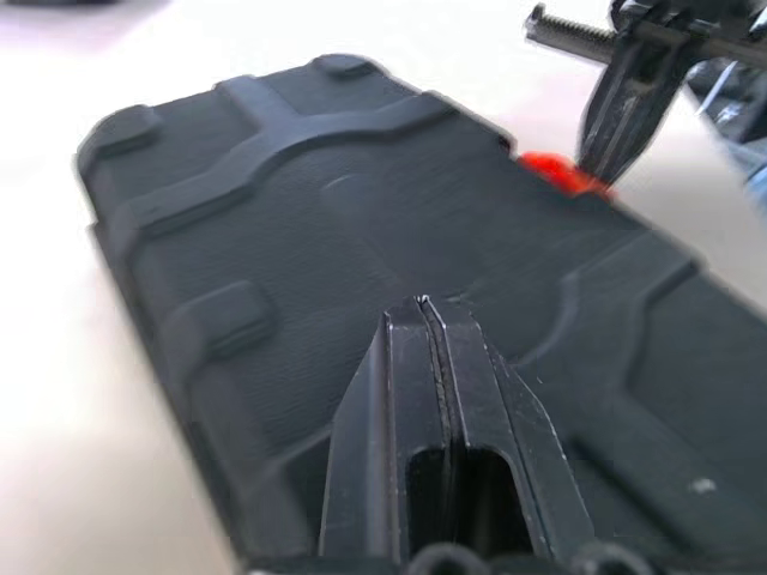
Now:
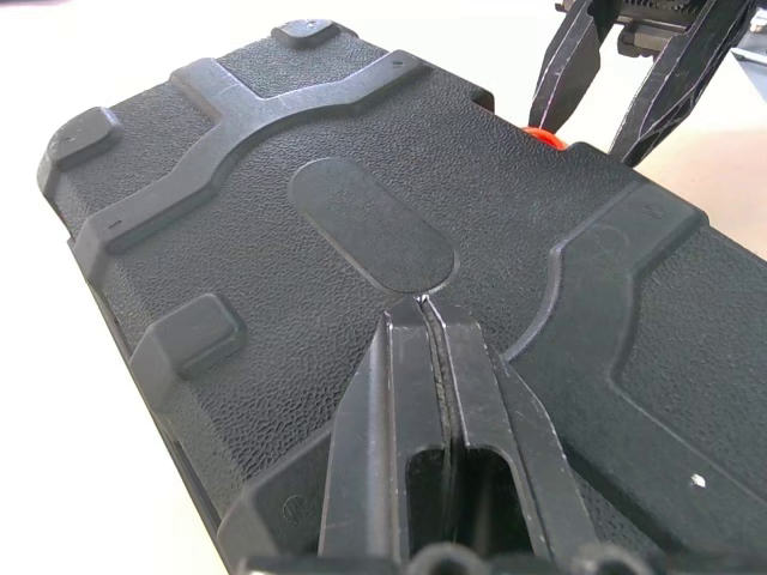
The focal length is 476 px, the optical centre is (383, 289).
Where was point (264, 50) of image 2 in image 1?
[304, 76]
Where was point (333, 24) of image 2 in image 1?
[369, 62]
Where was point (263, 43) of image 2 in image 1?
[303, 69]
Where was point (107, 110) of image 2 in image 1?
[150, 109]
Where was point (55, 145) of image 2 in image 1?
[97, 134]
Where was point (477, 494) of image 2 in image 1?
on the gripper
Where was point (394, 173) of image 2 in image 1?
[424, 190]
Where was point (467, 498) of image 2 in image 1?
on the gripper
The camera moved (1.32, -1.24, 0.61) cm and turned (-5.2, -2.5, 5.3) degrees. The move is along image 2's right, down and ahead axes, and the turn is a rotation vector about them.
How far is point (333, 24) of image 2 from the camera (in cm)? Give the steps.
In image 1: (369, 62)
Lens distortion: small
Without the rotation = (369, 62) rotated by (5.2, 2.5, -5.3) degrees = (366, 8)
Parallax in x = 366 - 333 = 33 px
Pixels from centre = 366 - 383 = -17 px
Depth = (focal length * move right - pixels from centre * move ahead) / parallax = (476 * 1.32 - (-17) * 0.61) / 33 = (628.32 - (-10.37)) / 33 = 638.69 / 33 = 19.4 cm
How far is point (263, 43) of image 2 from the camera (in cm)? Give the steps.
In image 1: (303, 69)
Lens distortion: small
Without the rotation = (303, 69) rotated by (5.2, 2.5, -5.3) degrees = (298, 24)
Parallax in x = 298 - 263 = 35 px
Pixels from centre = 298 - 383 = -85 px
Depth = (focal length * move right - pixels from centre * move ahead) / parallax = (476 * 1.32 - (-85) * 0.61) / 35 = (628.32 - (-51.85)) / 35 = 680.17 / 35 = 19.4 cm
